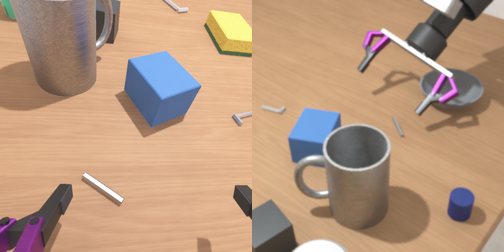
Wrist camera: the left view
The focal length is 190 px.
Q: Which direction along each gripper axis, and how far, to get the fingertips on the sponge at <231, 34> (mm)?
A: right: 144 millimeters / up: 131 millimeters / forward: 238 millimeters
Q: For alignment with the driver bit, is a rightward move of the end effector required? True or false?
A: false
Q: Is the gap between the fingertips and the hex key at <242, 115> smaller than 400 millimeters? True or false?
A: true
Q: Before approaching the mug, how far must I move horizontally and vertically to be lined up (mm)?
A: left: 78 millimeters / up: 102 millimeters
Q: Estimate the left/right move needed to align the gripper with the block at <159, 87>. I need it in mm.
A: right: 11 millimeters
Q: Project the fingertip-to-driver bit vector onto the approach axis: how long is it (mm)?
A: 29 millimeters
